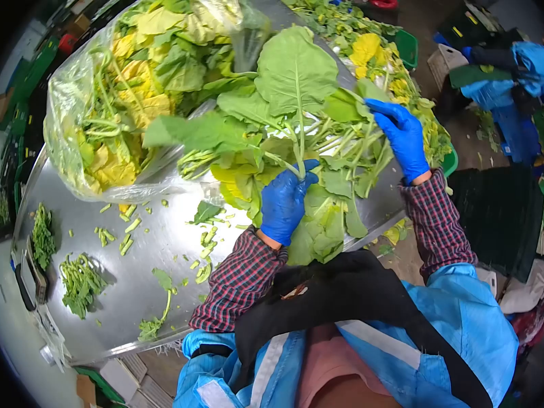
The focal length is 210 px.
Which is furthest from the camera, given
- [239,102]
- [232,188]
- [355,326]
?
[232,188]

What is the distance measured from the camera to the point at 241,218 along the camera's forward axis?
21.84 inches

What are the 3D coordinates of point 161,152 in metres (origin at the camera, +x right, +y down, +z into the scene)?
(-0.299, -0.137, 0.494)

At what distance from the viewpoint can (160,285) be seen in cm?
54.7

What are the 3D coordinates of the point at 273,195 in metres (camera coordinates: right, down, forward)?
(0.002, -0.013, 0.315)

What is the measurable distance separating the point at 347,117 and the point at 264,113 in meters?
0.356

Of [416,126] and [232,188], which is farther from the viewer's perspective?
[232,188]

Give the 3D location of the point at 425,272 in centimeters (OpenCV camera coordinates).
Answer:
(28.8, 13.0, 30.4)

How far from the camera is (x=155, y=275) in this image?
54.8 centimetres

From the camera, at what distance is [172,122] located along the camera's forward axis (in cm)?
23.0

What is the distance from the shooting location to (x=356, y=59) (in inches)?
23.50

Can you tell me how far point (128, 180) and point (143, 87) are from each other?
22.6 cm

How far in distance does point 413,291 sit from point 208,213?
47.8 cm

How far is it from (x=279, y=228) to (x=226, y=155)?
8.11 inches

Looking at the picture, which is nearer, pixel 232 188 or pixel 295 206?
pixel 295 206

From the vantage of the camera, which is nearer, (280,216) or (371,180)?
(280,216)

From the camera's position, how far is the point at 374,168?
501 mm

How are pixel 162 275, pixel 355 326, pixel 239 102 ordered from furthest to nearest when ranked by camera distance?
pixel 162 275, pixel 239 102, pixel 355 326

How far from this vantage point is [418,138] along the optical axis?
0.249 metres

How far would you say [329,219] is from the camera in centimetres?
48.8

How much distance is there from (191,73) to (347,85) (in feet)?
1.509

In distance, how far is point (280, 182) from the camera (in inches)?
12.13

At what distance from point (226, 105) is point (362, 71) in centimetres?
67.8
